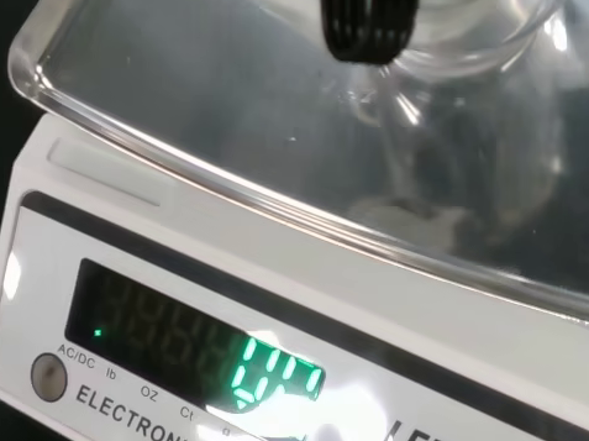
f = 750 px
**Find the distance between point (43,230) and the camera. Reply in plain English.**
The camera's distance to point (43,230) comes out to 21.4 centimeters.

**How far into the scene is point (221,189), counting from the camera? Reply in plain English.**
The range from the camera to point (221,189) is 18.1 centimeters.

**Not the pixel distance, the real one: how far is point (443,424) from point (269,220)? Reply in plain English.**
The estimated distance from point (269,220) to point (443,424) is 6.4 centimeters.

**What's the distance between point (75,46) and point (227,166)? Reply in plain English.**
Between point (75,46) and point (227,166), the distance is 5.7 centimeters.

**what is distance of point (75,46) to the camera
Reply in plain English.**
Point (75,46) lies at roughly 20.0 centimeters from the camera.

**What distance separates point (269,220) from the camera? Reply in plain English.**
The distance from the camera to point (269,220) is 18.9 centimeters.

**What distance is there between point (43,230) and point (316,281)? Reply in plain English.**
Measured point to point, point (43,230) and point (316,281) are 8.4 centimeters apart.

